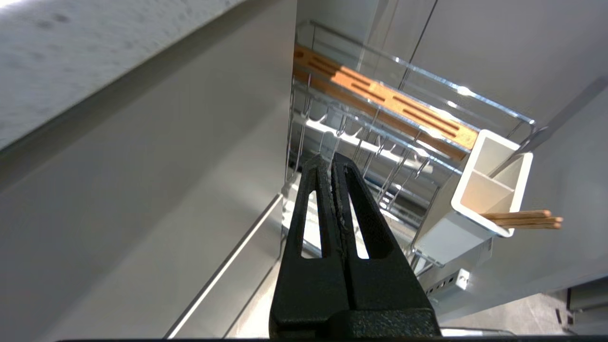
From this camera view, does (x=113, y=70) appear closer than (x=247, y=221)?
Yes

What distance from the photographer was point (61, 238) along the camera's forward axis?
183mm

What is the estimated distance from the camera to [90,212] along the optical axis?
0.632ft

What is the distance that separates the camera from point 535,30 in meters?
0.478

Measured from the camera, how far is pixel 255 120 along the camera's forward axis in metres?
0.327

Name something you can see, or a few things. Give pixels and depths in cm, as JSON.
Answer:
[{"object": "pull-out dish rack", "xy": [380, 137], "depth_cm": 51.7}]

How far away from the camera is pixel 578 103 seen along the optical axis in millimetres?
523

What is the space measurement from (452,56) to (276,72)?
1.368 ft

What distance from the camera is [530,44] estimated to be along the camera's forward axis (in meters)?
0.495

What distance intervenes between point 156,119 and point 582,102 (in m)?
0.659

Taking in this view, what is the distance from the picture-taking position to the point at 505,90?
56.8 cm

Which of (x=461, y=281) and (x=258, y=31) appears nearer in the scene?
(x=258, y=31)

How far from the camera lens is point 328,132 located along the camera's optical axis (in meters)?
0.538

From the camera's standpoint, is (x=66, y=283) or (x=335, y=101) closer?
(x=66, y=283)

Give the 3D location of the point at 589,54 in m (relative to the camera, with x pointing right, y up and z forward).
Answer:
(0.440, 0.182, 0.466)

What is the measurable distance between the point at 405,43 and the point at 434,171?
10.51 inches

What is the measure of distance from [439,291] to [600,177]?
33.6 centimetres

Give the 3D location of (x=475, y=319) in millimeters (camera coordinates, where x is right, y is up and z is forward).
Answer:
(492, -405, 861)
